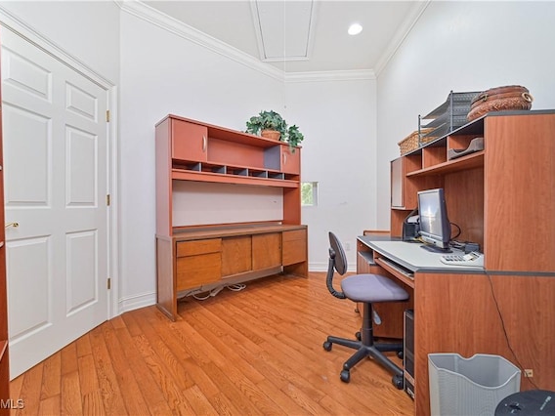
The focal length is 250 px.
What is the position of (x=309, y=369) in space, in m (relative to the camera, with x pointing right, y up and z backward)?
(0.21, -1.07, -1.64)

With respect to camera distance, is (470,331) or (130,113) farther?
(130,113)

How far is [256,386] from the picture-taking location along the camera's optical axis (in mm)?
1490

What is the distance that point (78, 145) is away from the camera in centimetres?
201

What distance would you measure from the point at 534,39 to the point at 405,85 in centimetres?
163

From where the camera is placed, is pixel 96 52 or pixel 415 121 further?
pixel 415 121

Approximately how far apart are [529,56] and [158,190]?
304 cm

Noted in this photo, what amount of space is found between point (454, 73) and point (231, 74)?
258cm

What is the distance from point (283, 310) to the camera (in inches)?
101

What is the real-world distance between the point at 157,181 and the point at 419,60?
3.09 metres

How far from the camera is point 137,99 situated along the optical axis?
2.57 metres

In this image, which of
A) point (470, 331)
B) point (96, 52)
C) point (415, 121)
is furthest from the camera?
point (415, 121)

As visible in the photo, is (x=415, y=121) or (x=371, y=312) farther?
(x=415, y=121)

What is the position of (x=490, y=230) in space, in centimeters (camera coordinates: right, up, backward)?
(101, -11, -122)

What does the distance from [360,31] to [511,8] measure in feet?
5.81

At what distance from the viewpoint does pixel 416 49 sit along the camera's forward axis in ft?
9.10

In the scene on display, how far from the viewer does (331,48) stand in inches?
133

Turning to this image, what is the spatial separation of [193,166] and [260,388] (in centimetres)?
219

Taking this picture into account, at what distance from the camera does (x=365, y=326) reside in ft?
5.70

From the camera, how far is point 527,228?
1.21 meters

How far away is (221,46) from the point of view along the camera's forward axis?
10.6 feet

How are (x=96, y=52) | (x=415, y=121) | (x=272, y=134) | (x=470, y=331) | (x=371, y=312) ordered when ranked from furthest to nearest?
(x=272, y=134)
(x=415, y=121)
(x=96, y=52)
(x=371, y=312)
(x=470, y=331)

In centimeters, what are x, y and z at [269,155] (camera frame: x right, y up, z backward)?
(-13, 76, -362)
